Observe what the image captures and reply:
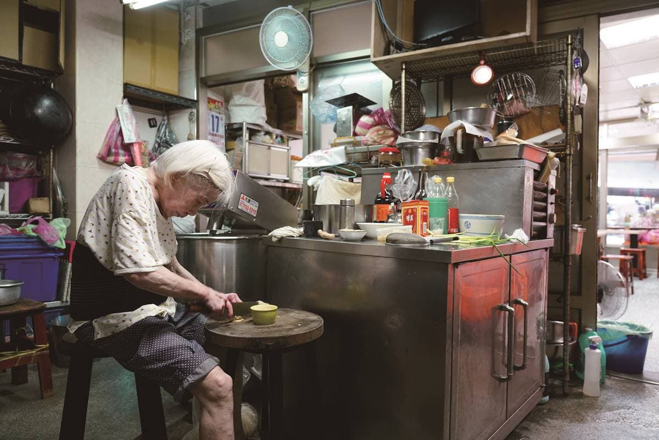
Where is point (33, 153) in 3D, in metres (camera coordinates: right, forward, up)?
(-2.91, 4.32, 0.65)

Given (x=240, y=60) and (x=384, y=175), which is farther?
(x=240, y=60)

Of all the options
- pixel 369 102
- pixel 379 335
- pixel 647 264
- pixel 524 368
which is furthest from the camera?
pixel 647 264

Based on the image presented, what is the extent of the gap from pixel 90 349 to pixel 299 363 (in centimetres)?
98

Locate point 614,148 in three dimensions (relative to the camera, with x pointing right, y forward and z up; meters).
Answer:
(6.80, 10.48, 1.70)

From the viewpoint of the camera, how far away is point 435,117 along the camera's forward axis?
12.1 ft

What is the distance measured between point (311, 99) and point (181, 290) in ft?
10.2

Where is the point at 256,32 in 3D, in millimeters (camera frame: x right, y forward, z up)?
(-795, 4762, 2033)

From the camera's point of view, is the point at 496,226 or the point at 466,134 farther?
the point at 466,134

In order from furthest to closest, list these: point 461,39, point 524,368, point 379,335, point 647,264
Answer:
point 647,264
point 461,39
point 524,368
point 379,335

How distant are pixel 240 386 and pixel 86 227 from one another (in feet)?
3.33

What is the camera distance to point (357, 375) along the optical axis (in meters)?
1.99

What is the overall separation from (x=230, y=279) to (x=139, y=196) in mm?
1536

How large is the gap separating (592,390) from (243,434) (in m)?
2.35

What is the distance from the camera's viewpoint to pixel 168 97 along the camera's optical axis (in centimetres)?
480

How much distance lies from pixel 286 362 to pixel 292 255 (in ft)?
1.84

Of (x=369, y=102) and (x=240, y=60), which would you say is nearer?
(x=369, y=102)

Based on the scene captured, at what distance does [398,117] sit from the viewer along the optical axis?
3562 mm

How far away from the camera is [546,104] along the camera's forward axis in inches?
135

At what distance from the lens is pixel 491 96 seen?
3.41 m

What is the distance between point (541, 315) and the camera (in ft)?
8.93

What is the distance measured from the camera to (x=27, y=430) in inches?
94.0

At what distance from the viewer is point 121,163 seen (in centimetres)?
430
